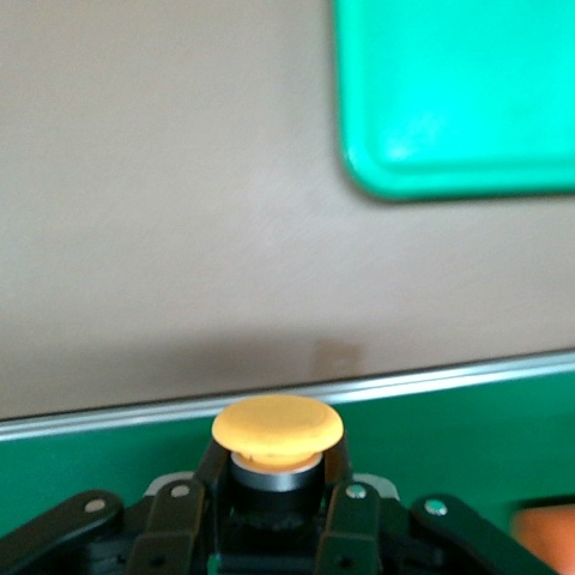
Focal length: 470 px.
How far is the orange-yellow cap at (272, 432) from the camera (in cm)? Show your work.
Actual size ~ 3.9 cm
Opposite edges: (212, 432), (343, 432)
Size in the image = 343 - 212 = 131 px
Distance from the camera = focal length * actual size / size in the image = 470 * 3.9 / 131 = 14.0 cm
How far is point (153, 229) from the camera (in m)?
0.267
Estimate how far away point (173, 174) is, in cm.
26.6
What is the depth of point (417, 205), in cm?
27.0
